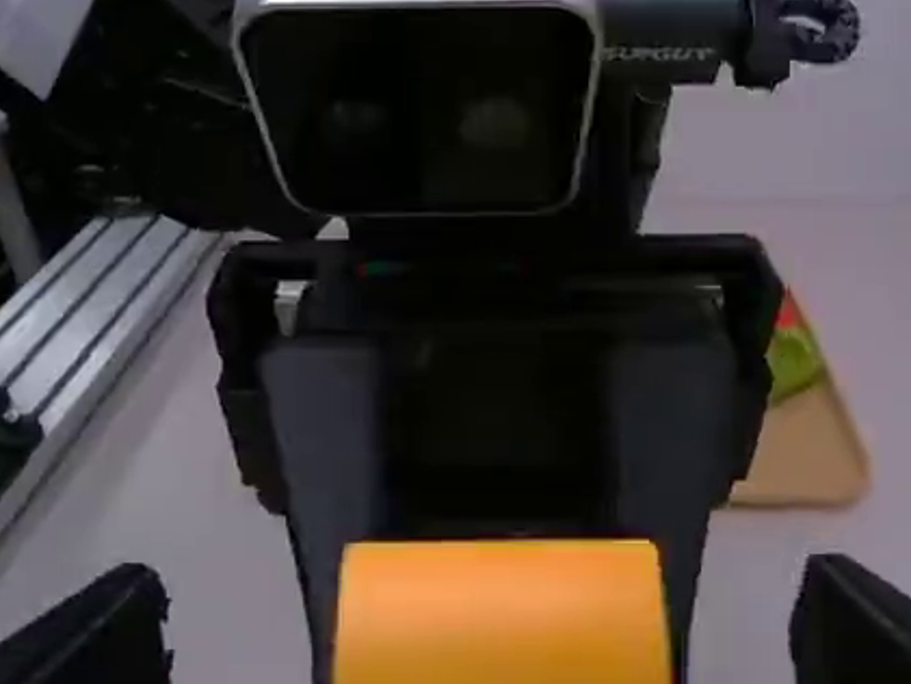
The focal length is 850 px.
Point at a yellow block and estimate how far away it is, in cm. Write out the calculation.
Pixel: (503, 676)
Edges: (334, 673), (669, 673)
Size in pixels = 669 - 334 = 335 px
Real size ≈ 3.1 cm
Depth = focal length · real size / size in pixels = 850 · 3.1 / 335 = 7.9 cm
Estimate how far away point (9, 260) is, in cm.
121.8
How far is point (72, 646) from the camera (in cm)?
7.5
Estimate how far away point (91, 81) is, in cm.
21.1
